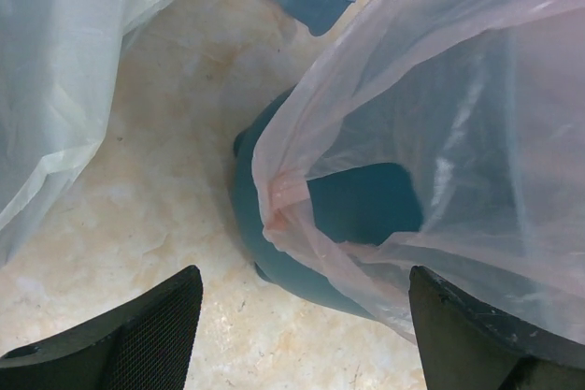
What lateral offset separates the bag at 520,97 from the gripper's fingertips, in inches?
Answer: Right: 3.1 inches.
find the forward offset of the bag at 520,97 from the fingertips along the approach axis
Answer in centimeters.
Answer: 4.9 centimeters.
